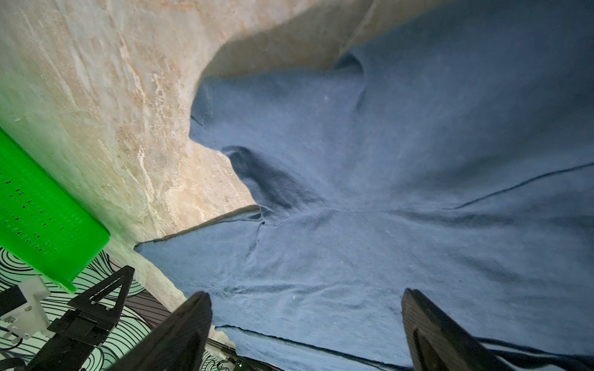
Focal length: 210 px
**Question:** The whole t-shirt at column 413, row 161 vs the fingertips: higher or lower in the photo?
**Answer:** higher

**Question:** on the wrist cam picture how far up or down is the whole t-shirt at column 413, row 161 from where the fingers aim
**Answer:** up by 5.4 cm

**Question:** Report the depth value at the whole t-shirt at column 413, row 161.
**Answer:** 9.5 cm

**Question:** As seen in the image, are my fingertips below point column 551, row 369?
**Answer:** no

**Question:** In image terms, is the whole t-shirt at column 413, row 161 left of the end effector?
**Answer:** no

